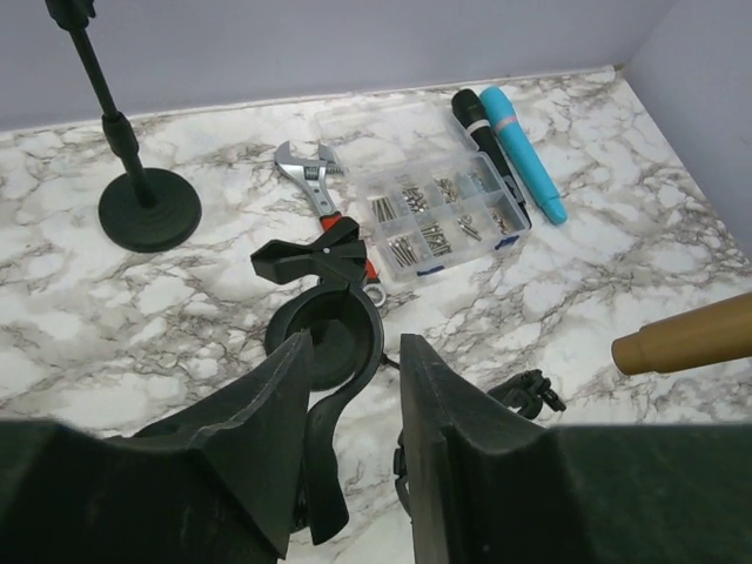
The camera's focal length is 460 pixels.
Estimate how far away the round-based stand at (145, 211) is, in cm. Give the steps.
Actual size ≈ 10.7 cm
Opposite edges: (102, 222), (198, 198)
Size in pixels = √((198 − 102)² + (222 − 198)²) = 99 px
Depth = focal length × actual size ÷ size in pixels = 460 × 10.7 ÷ 99 = 49.7 cm
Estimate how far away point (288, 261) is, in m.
0.307
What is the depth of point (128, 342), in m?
0.476
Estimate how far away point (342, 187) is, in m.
0.611
